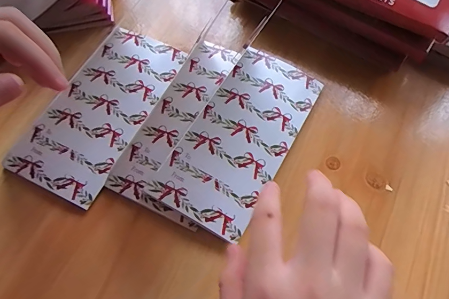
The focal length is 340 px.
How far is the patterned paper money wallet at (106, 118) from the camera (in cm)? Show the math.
Edge pixels: (142, 34), (42, 187)
True size ≈ 16.4 cm
Size in the image = sqrt((142 - 42)^2 + (187 - 34)^2) = 183 px
Depth = focal length * true size / size in the image = 340 * 16.4 / 183 = 30.5 cm
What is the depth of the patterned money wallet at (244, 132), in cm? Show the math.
Edge pixels: (285, 61), (191, 219)
True size ≈ 16.0 cm
Size in the image = sqrt((285 - 191)^2 + (219 - 61)^2) = 184 px
Depth = focal length * true size / size in the image = 340 * 16.0 / 184 = 29.6 cm
